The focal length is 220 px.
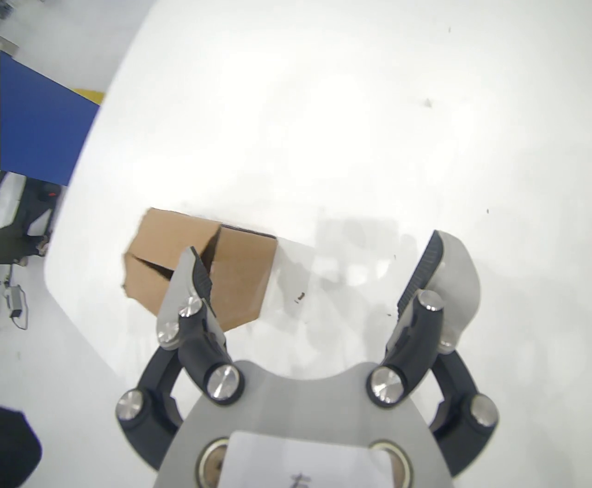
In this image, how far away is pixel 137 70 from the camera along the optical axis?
35.2 cm

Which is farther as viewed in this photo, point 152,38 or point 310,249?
point 152,38

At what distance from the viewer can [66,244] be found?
35.5 centimetres

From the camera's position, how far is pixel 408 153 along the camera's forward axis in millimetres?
191

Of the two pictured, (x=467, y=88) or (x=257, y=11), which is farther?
(x=257, y=11)

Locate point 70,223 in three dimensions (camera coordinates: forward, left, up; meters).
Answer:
(0.359, 0.408, 0.015)

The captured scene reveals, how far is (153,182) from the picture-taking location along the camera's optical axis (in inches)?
11.56

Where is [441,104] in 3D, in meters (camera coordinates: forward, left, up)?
(0.187, -0.117, 0.109)

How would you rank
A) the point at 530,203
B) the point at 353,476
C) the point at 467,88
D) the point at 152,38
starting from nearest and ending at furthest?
the point at 353,476, the point at 530,203, the point at 467,88, the point at 152,38

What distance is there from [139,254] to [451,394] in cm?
17.5

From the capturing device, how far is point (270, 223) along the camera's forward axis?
0.224 metres

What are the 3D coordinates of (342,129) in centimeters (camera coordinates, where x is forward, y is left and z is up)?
(21.4, -3.8, 9.9)

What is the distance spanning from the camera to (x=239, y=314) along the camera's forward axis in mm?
185

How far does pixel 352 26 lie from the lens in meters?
0.225

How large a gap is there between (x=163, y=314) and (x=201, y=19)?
1.401 ft

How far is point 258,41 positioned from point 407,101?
20.2 cm

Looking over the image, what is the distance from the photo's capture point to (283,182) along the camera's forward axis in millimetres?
226

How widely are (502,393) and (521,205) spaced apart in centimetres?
13.4

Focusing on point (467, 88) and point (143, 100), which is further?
point (143, 100)

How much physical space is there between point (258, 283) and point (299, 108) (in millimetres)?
181

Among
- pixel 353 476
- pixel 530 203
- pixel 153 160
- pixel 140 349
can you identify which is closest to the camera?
pixel 353 476

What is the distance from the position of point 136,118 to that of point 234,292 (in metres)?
0.347

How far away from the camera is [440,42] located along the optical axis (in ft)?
0.634
